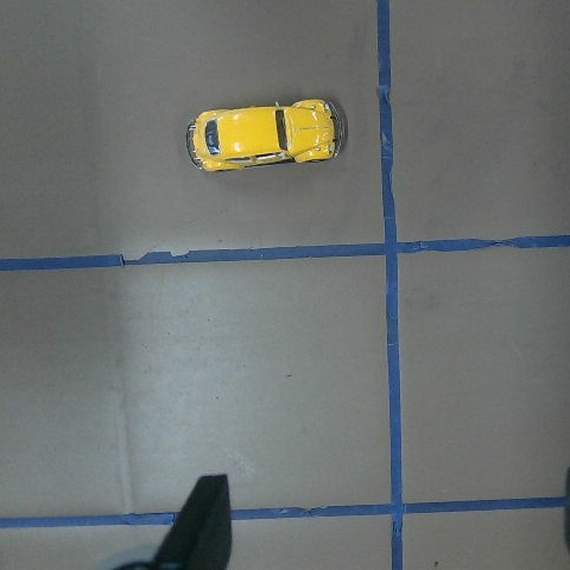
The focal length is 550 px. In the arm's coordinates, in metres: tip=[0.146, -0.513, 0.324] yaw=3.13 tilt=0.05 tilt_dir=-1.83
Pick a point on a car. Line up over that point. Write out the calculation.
Car: at (227, 139)
Spot straight below the gripper: (365, 332)
Offset right in the image ≈ -0.105 m
Offset up in the image ≈ 0.159 m
Image right, in the arm's axes = (cos(yaw), sin(yaw)) = (cos(3.13), sin(3.13)) = (-1.000, 0.012)
Image up, in the arm's axes = (-sin(yaw), cos(yaw)) = (-0.012, -1.000)
Move = offset right · image right + offset up · image up = -0.105 · (-1.000, 0.012) + 0.159 · (-0.012, -1.000) = (0.103, -0.160) m
Target = tip + move = (0.146, -0.513) + (0.103, -0.160) = (0.249, -0.673) m
Distance to move = √(0.103² + (-0.160)²) = 0.190 m
Lined up already (within 0.02 m)? 0.190 ≥ 0.02, so no
